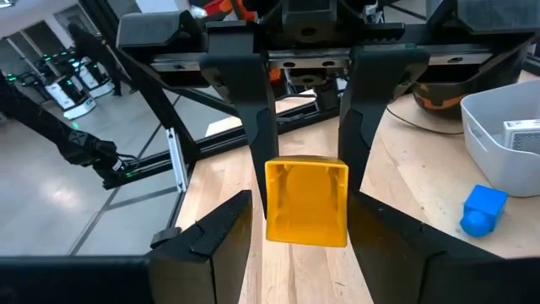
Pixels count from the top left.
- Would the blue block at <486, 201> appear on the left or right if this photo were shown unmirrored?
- right
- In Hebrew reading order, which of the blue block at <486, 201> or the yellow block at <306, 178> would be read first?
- the blue block
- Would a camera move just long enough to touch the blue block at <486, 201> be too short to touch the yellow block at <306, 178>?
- no
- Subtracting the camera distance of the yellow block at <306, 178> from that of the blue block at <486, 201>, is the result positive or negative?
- positive
